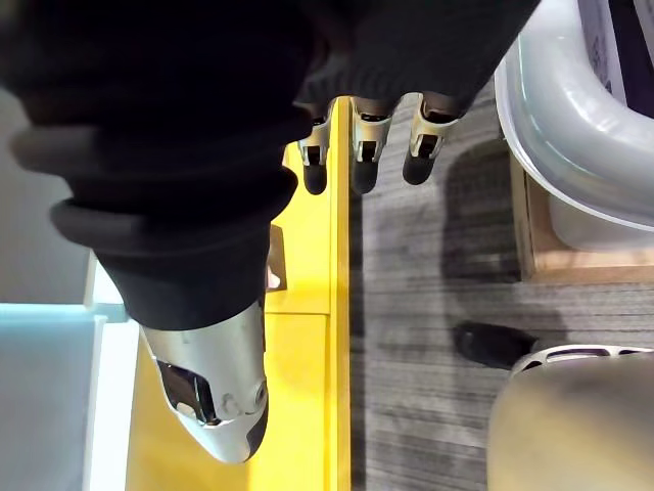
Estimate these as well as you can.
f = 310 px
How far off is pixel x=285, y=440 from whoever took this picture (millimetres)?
436 mm.
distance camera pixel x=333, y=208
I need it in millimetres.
479 mm.
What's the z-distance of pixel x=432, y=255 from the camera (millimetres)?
596 mm.
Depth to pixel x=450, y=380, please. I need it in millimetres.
546 mm.
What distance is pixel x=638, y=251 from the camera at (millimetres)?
314 mm.
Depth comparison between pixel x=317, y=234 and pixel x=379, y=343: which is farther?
Pixel x=379, y=343.
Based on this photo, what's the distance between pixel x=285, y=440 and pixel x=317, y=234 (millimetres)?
297 mm.
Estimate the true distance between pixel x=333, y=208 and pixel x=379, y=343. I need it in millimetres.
299 mm.
